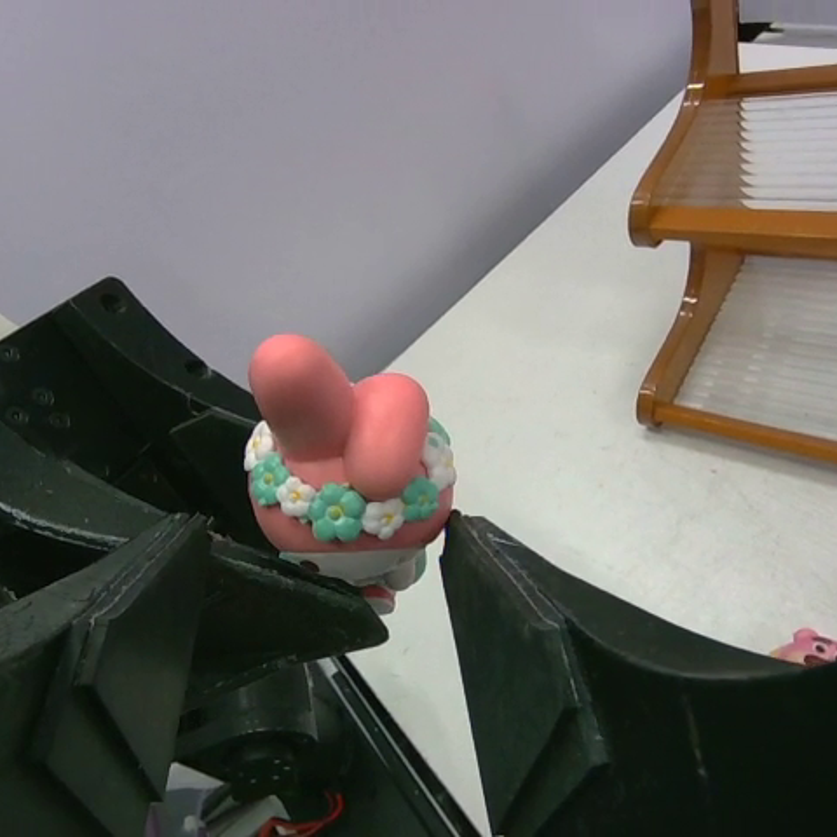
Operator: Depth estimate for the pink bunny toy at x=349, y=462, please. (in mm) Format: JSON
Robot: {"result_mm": 129}
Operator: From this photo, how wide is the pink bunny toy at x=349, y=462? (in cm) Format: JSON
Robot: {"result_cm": 4.3}
